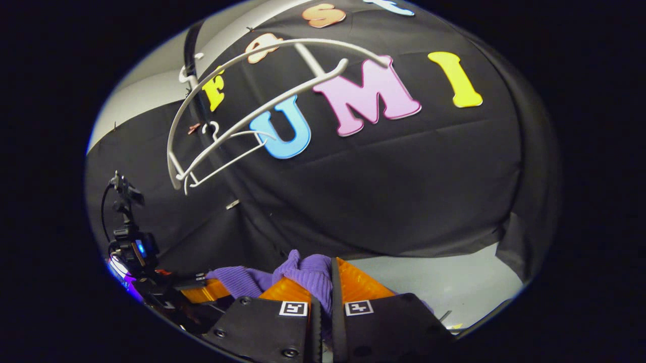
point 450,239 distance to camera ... 0.625 m.
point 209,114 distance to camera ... 0.776 m.
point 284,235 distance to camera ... 1.014 m.
